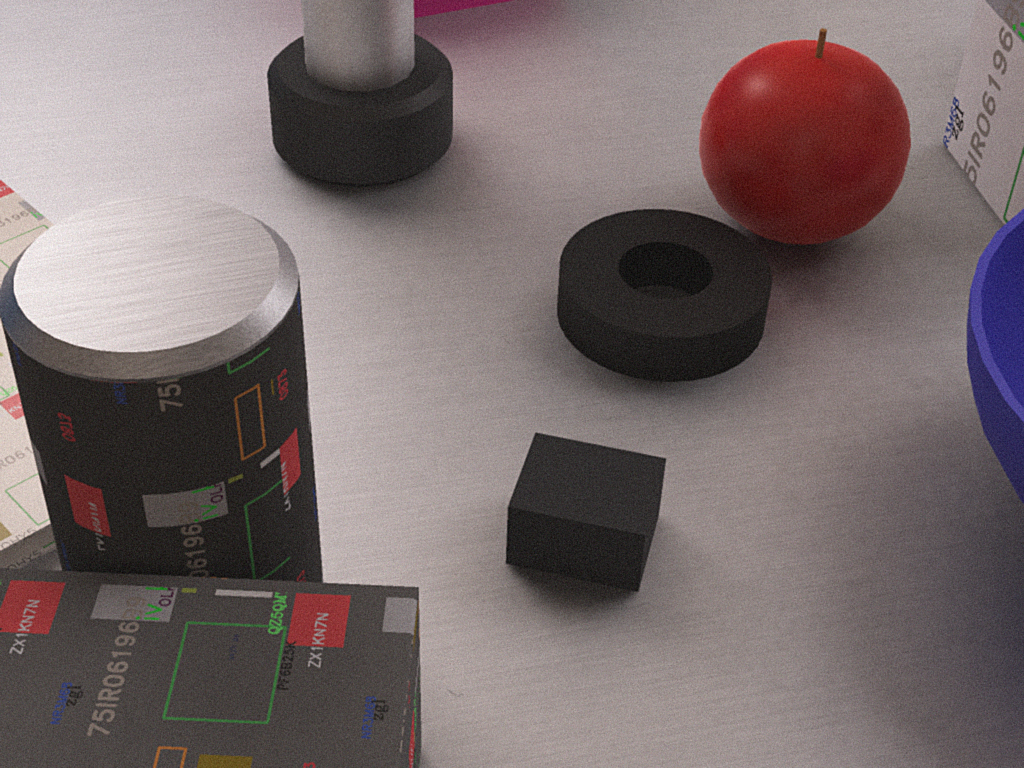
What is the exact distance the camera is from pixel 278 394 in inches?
13.66

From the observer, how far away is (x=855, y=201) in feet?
1.74

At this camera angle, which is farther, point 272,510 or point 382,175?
point 382,175

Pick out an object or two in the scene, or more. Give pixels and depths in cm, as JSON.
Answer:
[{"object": "block", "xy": [585, 511], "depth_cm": 42.7}]

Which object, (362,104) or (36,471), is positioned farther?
(362,104)

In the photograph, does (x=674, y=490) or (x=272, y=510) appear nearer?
(x=272, y=510)

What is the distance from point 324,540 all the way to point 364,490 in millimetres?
23

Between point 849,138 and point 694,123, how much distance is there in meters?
0.12

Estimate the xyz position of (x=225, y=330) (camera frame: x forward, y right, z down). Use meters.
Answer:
(0.328, -0.061, -0.011)

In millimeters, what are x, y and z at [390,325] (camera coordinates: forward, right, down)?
(524, -41, -20)

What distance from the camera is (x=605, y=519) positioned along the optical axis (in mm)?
425

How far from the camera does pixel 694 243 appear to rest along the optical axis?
532 mm

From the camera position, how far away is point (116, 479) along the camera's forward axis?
34.1cm

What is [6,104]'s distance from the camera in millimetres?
623

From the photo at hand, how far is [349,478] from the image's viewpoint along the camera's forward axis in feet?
1.53

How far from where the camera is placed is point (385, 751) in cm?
32.0

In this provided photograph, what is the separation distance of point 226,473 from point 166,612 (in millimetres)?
34

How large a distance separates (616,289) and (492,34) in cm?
21.2
